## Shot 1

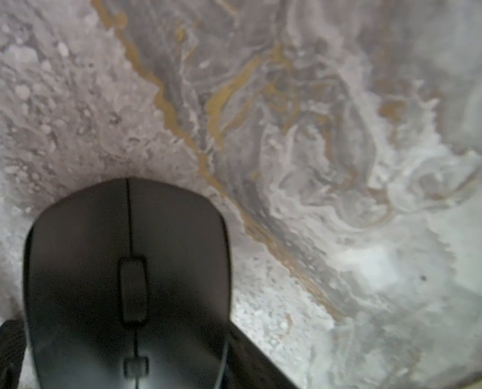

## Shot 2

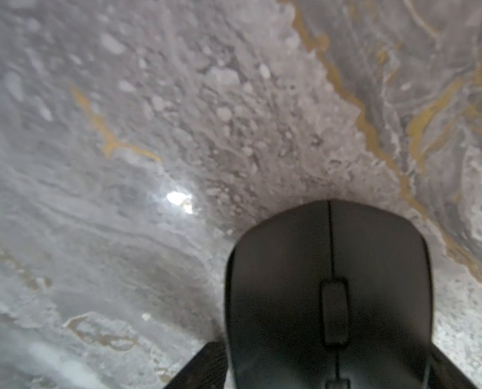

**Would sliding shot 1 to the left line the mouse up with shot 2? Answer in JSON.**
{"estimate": "no"}

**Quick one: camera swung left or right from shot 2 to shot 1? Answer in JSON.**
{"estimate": "right"}

